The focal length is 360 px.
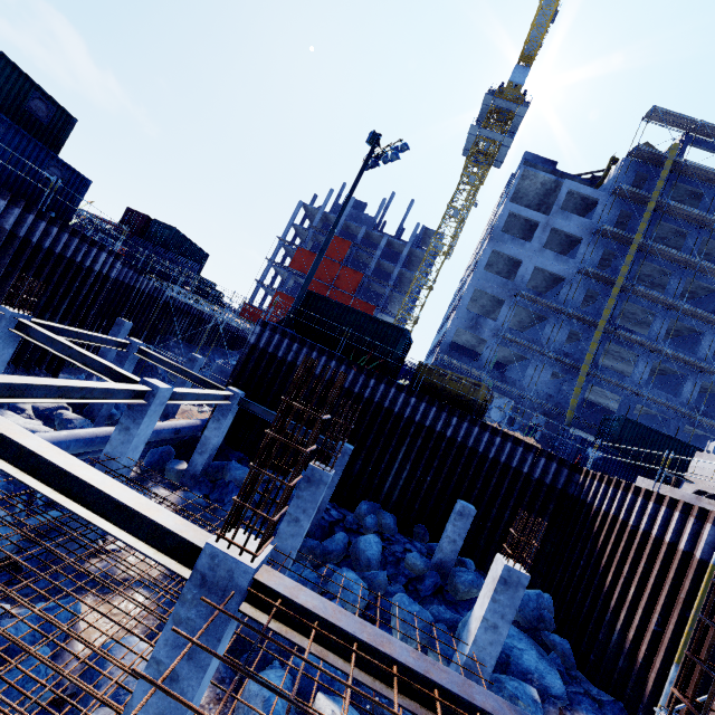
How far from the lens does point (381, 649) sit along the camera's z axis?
366 centimetres

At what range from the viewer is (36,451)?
4254 millimetres

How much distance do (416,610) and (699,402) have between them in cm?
3805

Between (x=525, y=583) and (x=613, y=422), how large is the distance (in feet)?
76.4

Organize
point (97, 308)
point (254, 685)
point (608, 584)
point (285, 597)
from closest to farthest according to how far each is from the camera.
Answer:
point (285, 597), point (254, 685), point (608, 584), point (97, 308)

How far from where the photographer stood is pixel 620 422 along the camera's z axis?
2519 centimetres

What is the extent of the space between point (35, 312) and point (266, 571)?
57.5 feet

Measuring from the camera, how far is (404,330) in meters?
17.5

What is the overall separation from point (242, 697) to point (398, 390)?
1141 cm

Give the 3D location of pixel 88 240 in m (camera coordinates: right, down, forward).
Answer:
(-12.11, -5.26, 16.11)

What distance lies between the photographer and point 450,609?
11664 millimetres

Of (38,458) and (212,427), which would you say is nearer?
(38,458)

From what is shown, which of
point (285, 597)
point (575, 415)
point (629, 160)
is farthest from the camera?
point (629, 160)

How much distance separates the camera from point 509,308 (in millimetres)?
31641

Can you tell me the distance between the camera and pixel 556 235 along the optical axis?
34125mm

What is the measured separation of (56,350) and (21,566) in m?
5.45

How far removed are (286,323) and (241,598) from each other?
14826 millimetres

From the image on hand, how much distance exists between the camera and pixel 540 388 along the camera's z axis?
1212 inches

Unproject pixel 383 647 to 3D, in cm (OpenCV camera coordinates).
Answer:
(27, 300, 371)

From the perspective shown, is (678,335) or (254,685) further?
(678,335)

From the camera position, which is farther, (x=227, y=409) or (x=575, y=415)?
(x=575, y=415)

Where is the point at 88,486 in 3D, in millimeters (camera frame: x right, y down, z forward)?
(-3218, 1545, 4281)

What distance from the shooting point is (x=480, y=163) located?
52.2 metres
